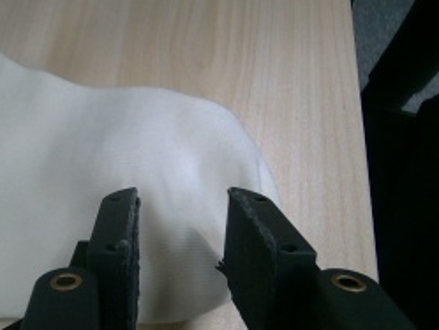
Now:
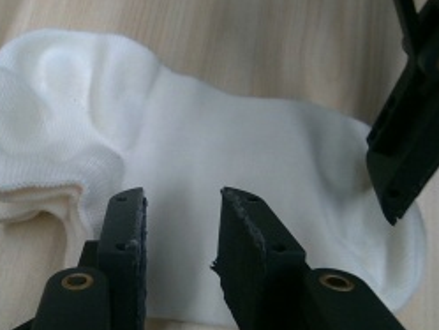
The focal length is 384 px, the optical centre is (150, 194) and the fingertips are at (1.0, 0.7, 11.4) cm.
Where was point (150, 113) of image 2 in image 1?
out of view
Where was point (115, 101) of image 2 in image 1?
out of view
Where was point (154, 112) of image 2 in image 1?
out of view
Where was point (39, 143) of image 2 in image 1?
out of view
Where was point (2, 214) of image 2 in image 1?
out of view
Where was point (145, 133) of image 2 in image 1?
out of view
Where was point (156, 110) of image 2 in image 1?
out of view
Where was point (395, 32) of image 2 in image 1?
[270, 17]
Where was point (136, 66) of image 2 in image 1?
out of view
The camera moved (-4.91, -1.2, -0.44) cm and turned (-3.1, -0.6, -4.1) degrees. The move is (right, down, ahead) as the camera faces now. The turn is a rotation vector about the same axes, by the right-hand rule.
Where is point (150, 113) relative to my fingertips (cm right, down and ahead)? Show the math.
In image 1: out of view, so can't triangulate
Depth by eye ≈ 13.9 cm
Right of the camera = (x - centre x) · depth / focal length = (150 - 150) · 13.9 / 384 = 0.0 cm
Down from the camera = (y - centre y) · depth / focal length = (113 - 194) · 13.9 / 384 = -2.9 cm
From the fingertips = (right, down, depth) - fingertips = (0.0, -2.9, 13.9) - (1.0, 0.7, 11.4) = (-1.0, -3.6, 2.5) cm
Would the fingertips close on that exact spot? no
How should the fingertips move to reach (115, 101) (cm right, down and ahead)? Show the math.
In image 1: out of view, so can't triangulate
Depth by eye ≈ 13.5 cm
Right of the camera = (x - centre x) · depth / focal length = (115 - 150) · 13.5 / 384 = -1.2 cm
Down from the camera = (y - centre y) · depth / focal length = (101 - 194) · 13.5 / 384 = -3.3 cm
From the fingertips = (right, down, depth) - fingertips = (-1.2, -3.3, 13.5) - (1.0, 0.7, 11.4) = (-2.2, -4.0, 2.1) cm
Would the fingertips close on that exact spot? no
